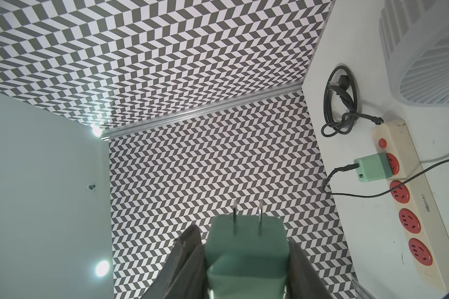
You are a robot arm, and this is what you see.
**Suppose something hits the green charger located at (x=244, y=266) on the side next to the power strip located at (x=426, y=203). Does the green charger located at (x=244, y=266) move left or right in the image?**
Left

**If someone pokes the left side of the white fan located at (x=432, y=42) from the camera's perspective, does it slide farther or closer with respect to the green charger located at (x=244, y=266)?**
Farther

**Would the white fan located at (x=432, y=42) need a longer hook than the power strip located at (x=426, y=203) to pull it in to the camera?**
No

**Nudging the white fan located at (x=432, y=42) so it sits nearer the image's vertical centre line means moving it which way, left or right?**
Left

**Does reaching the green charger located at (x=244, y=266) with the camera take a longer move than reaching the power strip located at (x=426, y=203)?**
No

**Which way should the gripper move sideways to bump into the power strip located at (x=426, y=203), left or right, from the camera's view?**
Right

